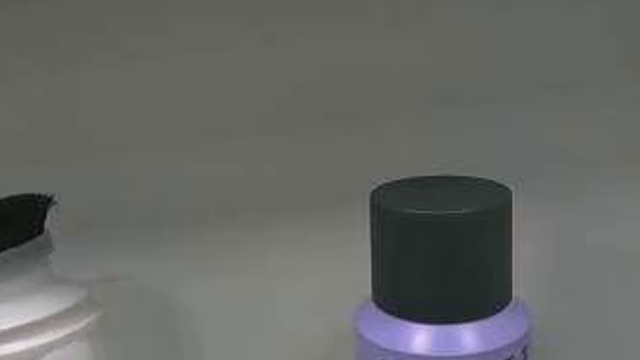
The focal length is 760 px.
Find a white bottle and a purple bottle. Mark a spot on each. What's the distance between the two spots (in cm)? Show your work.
White bottle: pixel (24, 353), depth ≈ 18.7 cm
Purple bottle: pixel (441, 326), depth ≈ 18.1 cm
Offset in the image plane ≈ 10.3 cm
Depth offset = 18.7 − 18.1 = 0.6 cm
Total distance = √(offset in the image plane² + depth offset²) = √(10.3² + 0.6²) = 10.3 cm
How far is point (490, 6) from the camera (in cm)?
23.4
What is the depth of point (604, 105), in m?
0.245
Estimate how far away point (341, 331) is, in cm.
25.7
